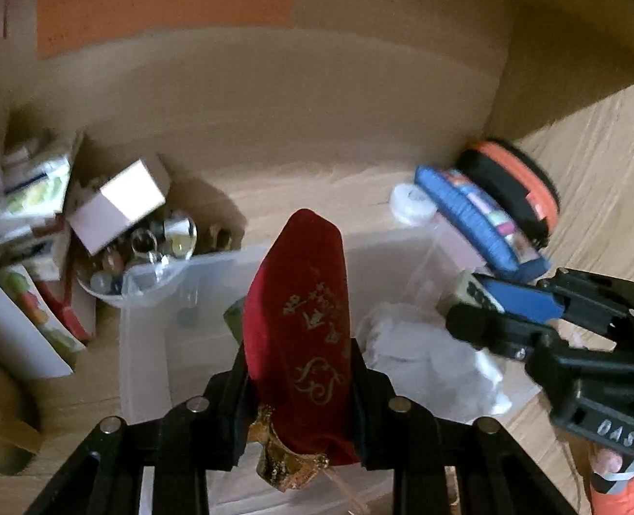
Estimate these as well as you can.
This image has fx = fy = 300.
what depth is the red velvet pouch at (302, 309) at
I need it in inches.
The red velvet pouch at (302, 309) sits about 3.5 inches away.
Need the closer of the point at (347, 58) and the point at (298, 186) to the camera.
The point at (347, 58) is closer.
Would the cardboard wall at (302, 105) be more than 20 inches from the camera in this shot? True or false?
false
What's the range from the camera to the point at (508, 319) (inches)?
Approximately 4.1 inches.
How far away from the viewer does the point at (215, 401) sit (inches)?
About 3.0 inches.
